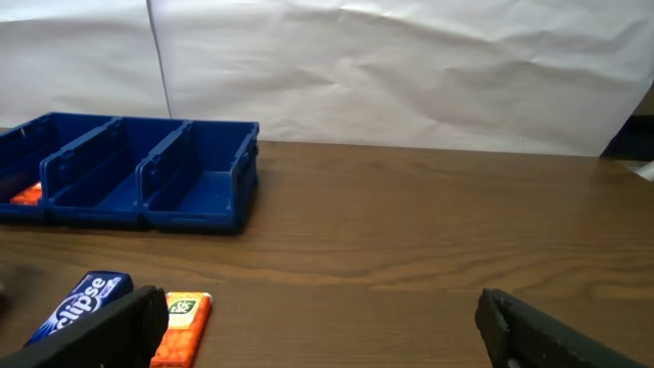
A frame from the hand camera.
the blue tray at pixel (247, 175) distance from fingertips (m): 0.322
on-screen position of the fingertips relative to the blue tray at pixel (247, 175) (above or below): below
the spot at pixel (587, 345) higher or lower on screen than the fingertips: lower
